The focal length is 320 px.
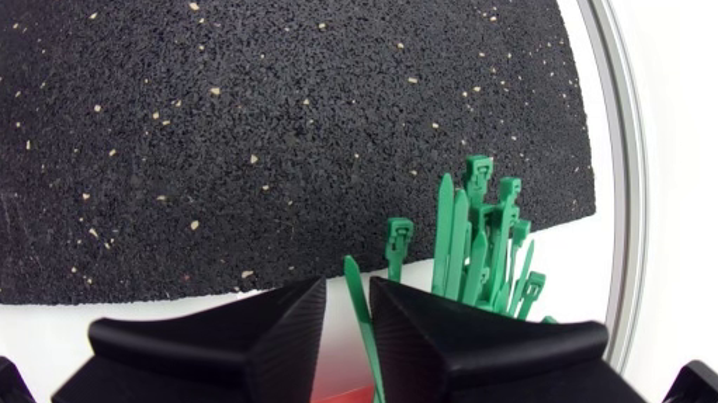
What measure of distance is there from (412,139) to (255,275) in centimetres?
11.8

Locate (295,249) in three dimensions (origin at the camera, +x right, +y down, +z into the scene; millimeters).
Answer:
(-33, 25, 166)

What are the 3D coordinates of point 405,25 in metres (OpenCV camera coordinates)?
(0.030, -0.113, 0.183)

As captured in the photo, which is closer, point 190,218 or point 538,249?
point 190,218

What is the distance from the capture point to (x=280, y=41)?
159mm

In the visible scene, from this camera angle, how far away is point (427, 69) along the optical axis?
0.188m

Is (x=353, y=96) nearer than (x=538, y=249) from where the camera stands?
Yes

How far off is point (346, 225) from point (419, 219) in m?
0.045

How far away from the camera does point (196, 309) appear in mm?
152

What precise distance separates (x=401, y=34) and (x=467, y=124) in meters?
0.072

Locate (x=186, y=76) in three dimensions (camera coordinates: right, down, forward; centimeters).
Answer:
(-9.2, -6.7, 14.4)

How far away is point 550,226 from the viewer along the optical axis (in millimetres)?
227

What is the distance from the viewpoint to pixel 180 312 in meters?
0.150

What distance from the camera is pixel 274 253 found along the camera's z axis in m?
0.163

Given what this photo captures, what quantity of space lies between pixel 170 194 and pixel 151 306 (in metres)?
0.065

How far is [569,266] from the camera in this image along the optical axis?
25.6 centimetres

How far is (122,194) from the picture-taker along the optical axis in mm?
136

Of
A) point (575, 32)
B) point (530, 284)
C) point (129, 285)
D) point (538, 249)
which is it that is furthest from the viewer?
point (575, 32)

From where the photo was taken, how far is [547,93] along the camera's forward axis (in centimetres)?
22.5

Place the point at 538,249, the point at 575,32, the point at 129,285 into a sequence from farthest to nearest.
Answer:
the point at 575,32 → the point at 538,249 → the point at 129,285

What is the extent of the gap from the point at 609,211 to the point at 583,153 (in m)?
0.101

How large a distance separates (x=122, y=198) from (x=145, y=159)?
0.025 m

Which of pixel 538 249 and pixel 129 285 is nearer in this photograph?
pixel 129 285
